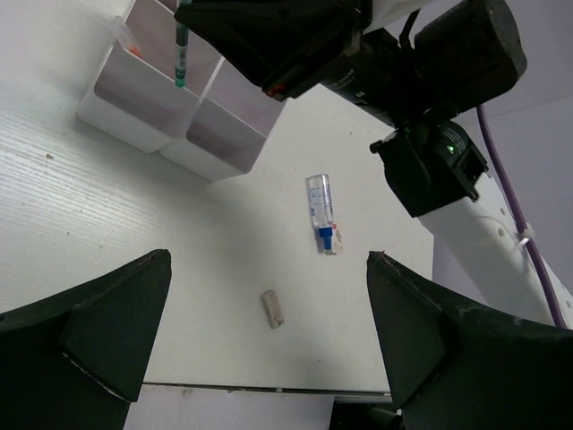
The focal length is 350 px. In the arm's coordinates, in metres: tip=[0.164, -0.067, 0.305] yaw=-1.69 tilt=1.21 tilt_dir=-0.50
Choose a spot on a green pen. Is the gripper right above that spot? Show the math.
Green pen: at (182, 38)
Spot straight below the gripper: (76, 267)
Error right in the image ≈ 0.014 m
Error up in the image ≈ 0.173 m
Image right, in the arm's axes = (cos(yaw), sin(yaw)) = (cos(-1.69), sin(-1.69)) = (-0.119, -0.993)
Image up, in the arm's axes = (-sin(yaw), cos(yaw)) = (0.993, -0.119)
Move = error right × image right + error up × image up = 0.014 × (-0.119, -0.993) + 0.173 × (0.993, -0.119) = (0.170, -0.034) m
Target = tip + move = (0.164, -0.067) + (0.170, -0.034) = (0.334, -0.101) m
Length of the move = √(0.170² + (-0.034)²) = 0.173 m
Lined up (within 0.02 m)? 0.173 ≥ 0.02, so no
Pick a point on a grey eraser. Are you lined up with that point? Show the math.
Grey eraser: at (269, 299)
Spot straight below the gripper: (76, 267)
Error right in the image ≈ 0.256 m
Error up in the image ≈ -0.042 m
Image right, in the arm's axes = (cos(yaw), sin(yaw)) = (cos(-1.69), sin(-1.69)) = (-0.119, -0.993)
Image up, in the arm's axes = (-sin(yaw), cos(yaw)) = (0.993, -0.119)
Move = error right × image right + error up × image up = 0.256 × (-0.119, -0.993) + (-0.042) × (0.993, -0.119) = (-0.072, -0.249) m
Target = tip + move = (0.164, -0.067) + (-0.072, -0.249) = (0.092, -0.316) m
Length of the move = √((-0.072)² + (-0.249)²) = 0.259 m
Lined up (within 0.02 m)? 0.259 ≥ 0.02, so no
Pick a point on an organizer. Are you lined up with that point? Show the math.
Organizer: at (209, 125)
Spot straight below the gripper: (76, 267)
Error right in the image ≈ 0.118 m
Error up in the image ≈ 0.172 m
Image right, in the arm's axes = (cos(yaw), sin(yaw)) = (cos(-1.69), sin(-1.69)) = (-0.119, -0.993)
Image up, in the arm's axes = (-sin(yaw), cos(yaw)) = (0.993, -0.119)
Move = error right × image right + error up × image up = 0.118 × (-0.119, -0.993) + 0.172 × (0.993, -0.119) = (0.157, -0.138) m
Target = tip + move = (0.164, -0.067) + (0.157, -0.138) = (0.321, -0.205) m
Length of the move = √(0.157² + (-0.138)²) = 0.209 m
Lined up (within 0.02 m)? 0.209 ≥ 0.02, so no
